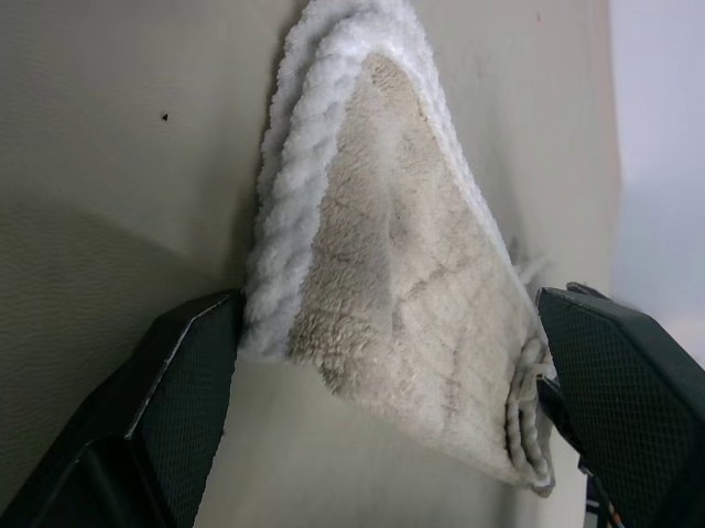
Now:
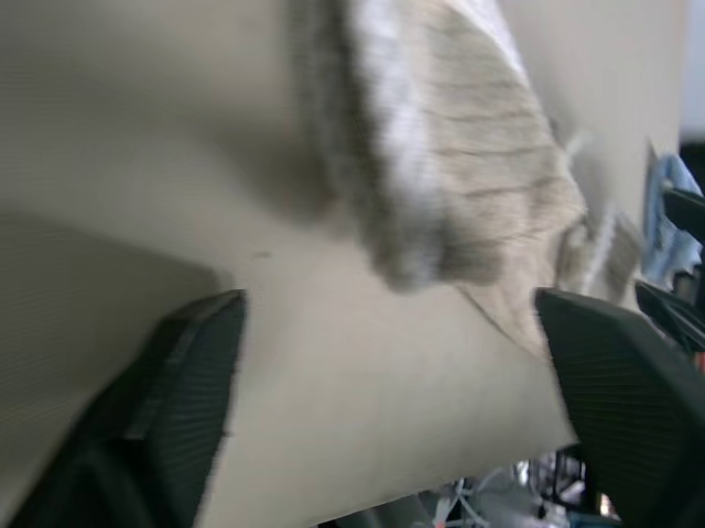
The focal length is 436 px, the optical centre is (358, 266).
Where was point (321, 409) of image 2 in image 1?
hidden
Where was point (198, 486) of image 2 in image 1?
on the gripper
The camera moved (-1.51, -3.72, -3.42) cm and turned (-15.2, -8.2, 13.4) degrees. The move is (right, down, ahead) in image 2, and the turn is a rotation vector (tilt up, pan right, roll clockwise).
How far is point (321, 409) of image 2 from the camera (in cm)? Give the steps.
Match in image 1: hidden, so can't triangulate
Depth by eye ≈ 12.8 cm
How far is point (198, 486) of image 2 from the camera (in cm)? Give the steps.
Match in image 1: it moves with the camera, so can't triangulate
Depth by eye ≈ 7.2 cm
